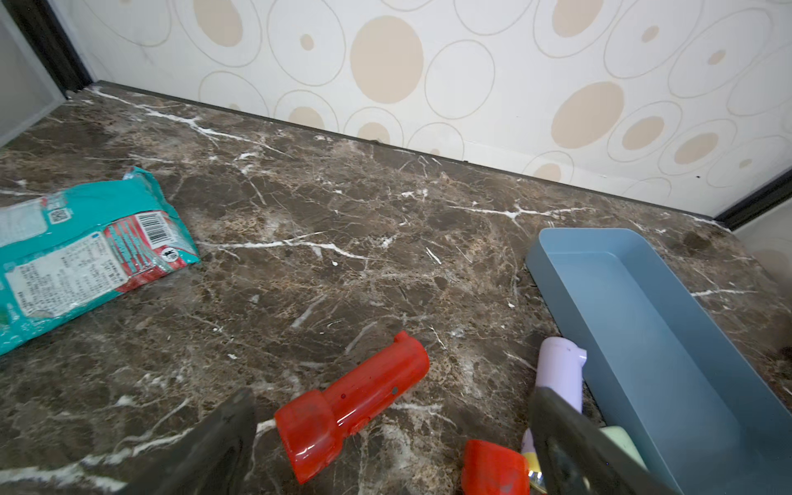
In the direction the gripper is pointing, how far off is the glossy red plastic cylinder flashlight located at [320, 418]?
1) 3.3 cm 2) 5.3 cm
2)
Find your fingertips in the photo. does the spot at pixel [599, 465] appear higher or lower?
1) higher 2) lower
2)
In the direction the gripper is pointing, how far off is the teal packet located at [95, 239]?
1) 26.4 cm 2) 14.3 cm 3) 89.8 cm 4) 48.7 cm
2)
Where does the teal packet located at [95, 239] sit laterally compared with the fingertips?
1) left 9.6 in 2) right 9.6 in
1)
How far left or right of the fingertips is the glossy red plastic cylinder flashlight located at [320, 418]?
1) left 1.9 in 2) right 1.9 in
1)
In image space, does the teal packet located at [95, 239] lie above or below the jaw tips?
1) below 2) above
2)
